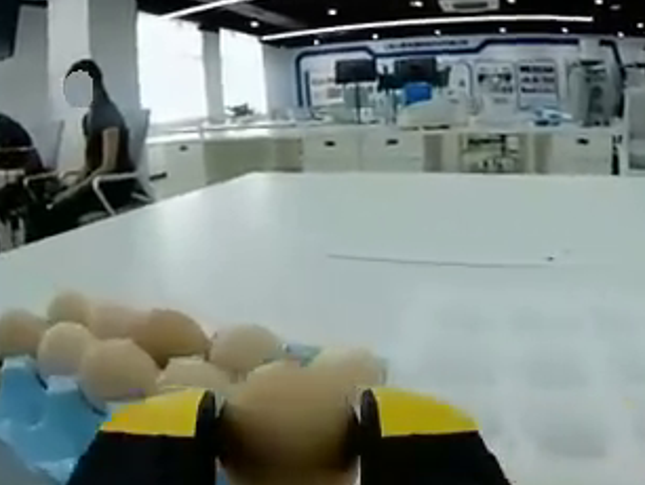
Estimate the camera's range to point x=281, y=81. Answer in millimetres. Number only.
5905
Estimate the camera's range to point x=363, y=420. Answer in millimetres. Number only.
104
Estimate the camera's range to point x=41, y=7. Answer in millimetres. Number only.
4106
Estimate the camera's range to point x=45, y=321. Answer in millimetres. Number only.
244
